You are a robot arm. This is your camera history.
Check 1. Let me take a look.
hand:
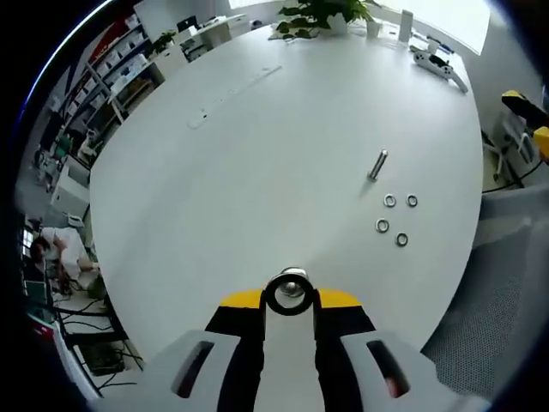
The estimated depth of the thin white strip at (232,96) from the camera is 372 millimetres.
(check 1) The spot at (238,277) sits 225 millimetres from the camera.
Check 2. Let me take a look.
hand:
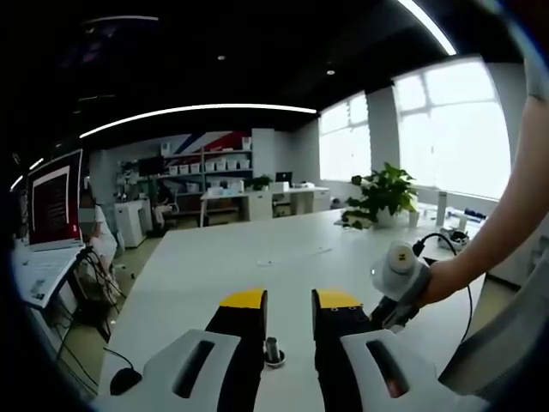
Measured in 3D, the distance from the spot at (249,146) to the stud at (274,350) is 5925 millimetres.
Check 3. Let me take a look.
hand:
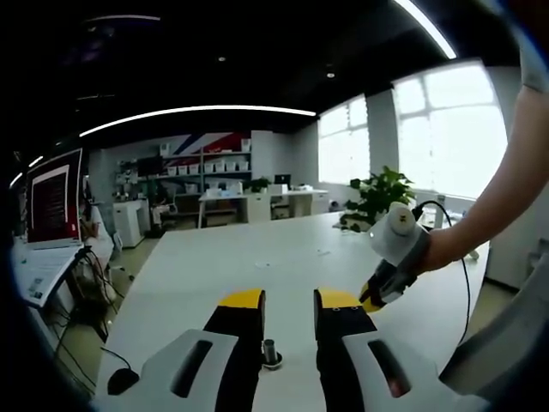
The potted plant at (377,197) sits 898 millimetres from the camera.
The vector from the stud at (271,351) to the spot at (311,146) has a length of 5288 millimetres.
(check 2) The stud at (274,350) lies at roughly 214 millimetres from the camera.
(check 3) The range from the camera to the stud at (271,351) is 211 millimetres.
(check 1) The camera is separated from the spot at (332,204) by 243 millimetres.
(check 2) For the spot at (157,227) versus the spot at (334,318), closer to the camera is the spot at (334,318).
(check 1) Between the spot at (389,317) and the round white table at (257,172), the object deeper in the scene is the round white table at (257,172).
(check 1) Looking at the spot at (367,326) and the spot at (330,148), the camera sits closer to the spot at (367,326).
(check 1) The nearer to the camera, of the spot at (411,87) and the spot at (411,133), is the spot at (411,133).
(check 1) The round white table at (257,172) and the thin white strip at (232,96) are 257 millimetres apart.
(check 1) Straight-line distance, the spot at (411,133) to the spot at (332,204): 229 millimetres.
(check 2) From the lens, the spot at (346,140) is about 3730 millimetres away.
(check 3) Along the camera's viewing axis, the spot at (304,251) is 727 millimetres out.
